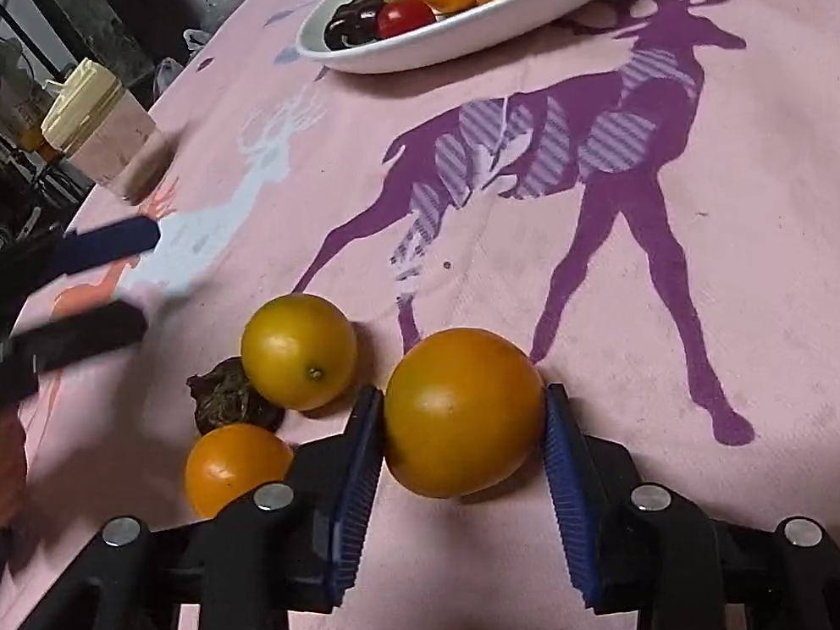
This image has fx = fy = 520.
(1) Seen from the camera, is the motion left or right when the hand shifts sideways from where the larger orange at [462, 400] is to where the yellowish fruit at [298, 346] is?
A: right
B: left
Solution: B: left
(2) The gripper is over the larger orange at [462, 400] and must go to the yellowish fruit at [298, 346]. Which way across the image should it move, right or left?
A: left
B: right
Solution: A: left
